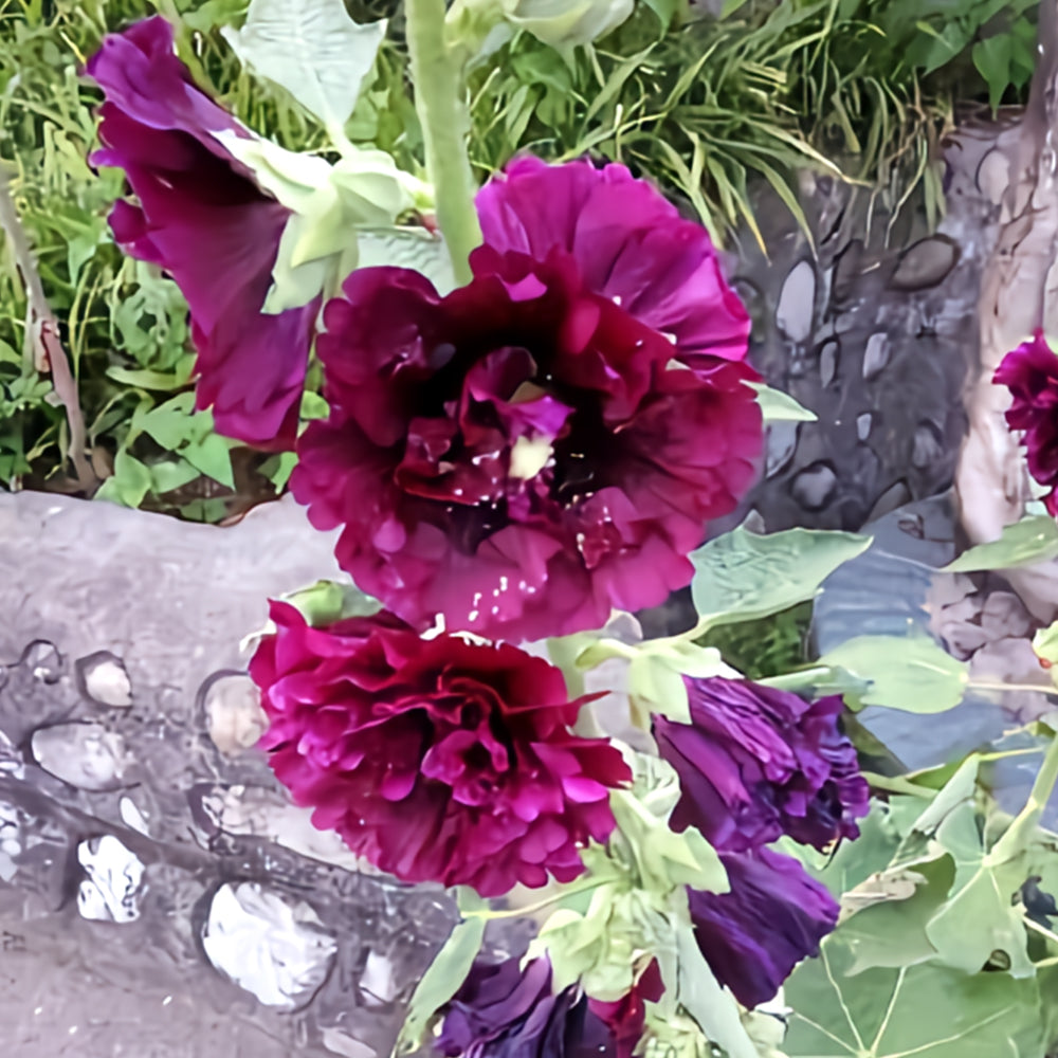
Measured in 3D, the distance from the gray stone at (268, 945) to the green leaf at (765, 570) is 17.1 cm.
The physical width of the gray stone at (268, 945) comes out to 3.7 cm.
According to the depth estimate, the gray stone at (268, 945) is 41.9 cm from the camera.
